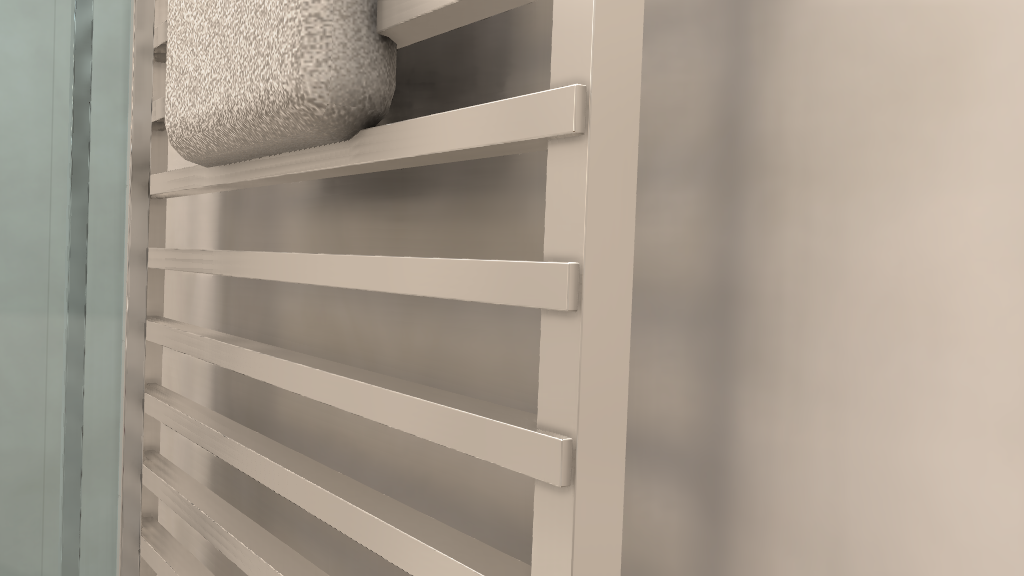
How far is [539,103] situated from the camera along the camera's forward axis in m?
0.692

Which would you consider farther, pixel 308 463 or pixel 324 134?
pixel 308 463

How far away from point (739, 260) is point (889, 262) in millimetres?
138

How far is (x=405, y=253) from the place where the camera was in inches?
48.71

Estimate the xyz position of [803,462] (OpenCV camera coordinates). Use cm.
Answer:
(22.8, 13.6, 71.4)

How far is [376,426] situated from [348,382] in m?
0.360

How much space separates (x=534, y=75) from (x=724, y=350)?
39.8 cm

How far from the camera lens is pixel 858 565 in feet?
2.209

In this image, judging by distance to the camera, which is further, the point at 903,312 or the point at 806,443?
the point at 806,443

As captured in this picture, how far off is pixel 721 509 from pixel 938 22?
0.418 m

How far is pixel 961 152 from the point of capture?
615 millimetres

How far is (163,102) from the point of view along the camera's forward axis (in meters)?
1.551

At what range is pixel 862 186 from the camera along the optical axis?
26.58 inches

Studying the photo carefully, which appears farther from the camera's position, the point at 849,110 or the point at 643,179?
the point at 643,179

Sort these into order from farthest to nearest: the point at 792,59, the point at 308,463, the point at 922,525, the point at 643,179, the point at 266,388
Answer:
the point at 266,388 → the point at 308,463 → the point at 643,179 → the point at 792,59 → the point at 922,525

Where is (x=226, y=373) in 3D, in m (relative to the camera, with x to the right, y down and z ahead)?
(-0.572, 0.171, 1.828)

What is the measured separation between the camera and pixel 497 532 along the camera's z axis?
105.1 cm

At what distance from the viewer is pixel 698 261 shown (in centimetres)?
80.6

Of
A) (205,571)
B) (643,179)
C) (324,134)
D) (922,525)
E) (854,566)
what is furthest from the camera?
(205,571)

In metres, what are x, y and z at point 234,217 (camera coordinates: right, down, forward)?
(-0.548, -0.139, 1.803)

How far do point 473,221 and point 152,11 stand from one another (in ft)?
2.262

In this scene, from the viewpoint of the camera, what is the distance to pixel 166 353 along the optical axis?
2.185 m

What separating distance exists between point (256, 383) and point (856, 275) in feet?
4.140
